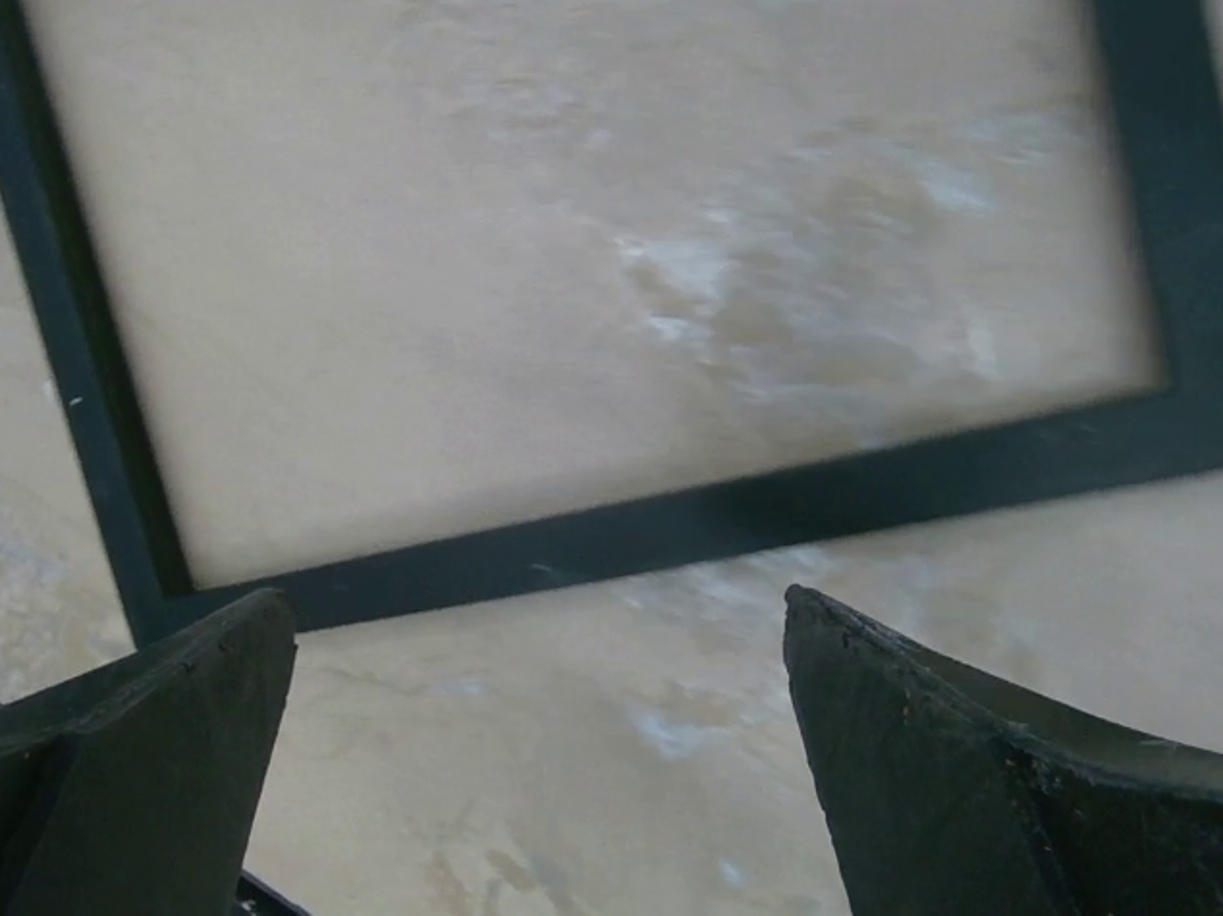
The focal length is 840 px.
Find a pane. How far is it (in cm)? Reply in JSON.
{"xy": [562, 251], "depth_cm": 24.1}
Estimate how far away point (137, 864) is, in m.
0.093
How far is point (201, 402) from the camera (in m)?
0.294
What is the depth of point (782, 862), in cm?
24.8
